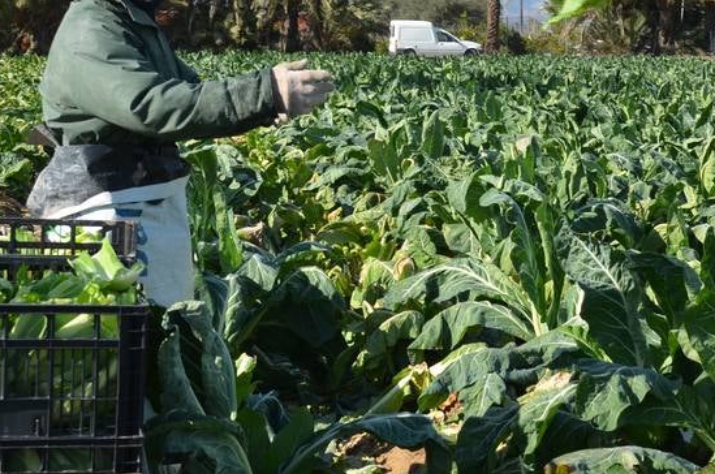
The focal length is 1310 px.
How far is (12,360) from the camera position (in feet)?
7.96

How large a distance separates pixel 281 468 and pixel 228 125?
1008mm

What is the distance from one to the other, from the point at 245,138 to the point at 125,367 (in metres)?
12.0

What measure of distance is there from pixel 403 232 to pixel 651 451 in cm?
357

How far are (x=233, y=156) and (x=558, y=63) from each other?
18.3 meters

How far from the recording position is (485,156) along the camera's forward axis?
891cm

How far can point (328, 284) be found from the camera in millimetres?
5918

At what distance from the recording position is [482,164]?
8.60m

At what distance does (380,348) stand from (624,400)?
6.32ft

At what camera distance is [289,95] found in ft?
12.7

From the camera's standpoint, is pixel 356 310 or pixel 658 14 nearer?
pixel 356 310

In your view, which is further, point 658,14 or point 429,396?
point 658,14

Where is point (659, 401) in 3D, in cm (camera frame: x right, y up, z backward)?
(94, -52, -406)

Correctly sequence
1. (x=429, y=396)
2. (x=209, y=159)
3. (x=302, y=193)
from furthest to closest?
(x=302, y=193) > (x=209, y=159) > (x=429, y=396)

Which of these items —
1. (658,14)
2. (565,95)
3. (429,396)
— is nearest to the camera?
(429,396)

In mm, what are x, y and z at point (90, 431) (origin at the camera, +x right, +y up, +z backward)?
(-452, -331, -2394)

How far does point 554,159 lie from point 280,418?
194 inches

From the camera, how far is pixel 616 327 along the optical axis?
437cm

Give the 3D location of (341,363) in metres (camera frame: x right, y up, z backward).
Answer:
(-0.06, -0.56, -5.93)

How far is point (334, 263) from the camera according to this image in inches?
313

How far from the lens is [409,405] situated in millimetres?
5407

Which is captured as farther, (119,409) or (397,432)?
(397,432)

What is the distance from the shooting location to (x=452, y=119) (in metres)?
11.4
